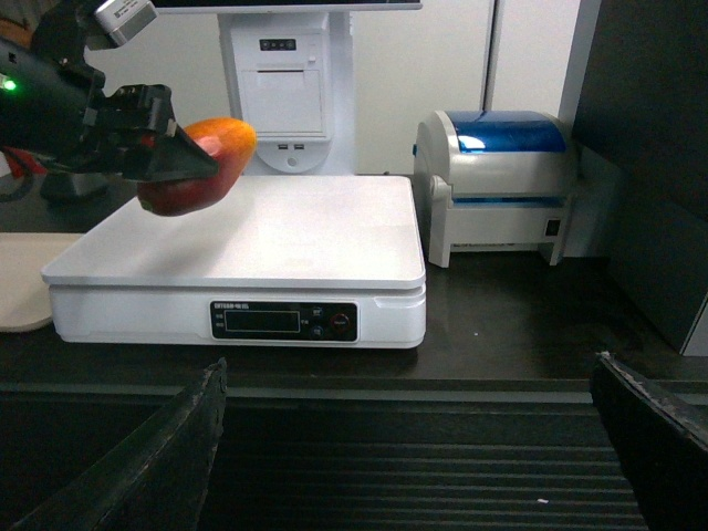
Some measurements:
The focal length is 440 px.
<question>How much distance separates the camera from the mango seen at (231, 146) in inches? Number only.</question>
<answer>13.9</answer>
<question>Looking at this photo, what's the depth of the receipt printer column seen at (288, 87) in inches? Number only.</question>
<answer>24.0</answer>
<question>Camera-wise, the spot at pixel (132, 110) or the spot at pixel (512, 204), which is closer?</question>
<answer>spot at pixel (132, 110)</answer>
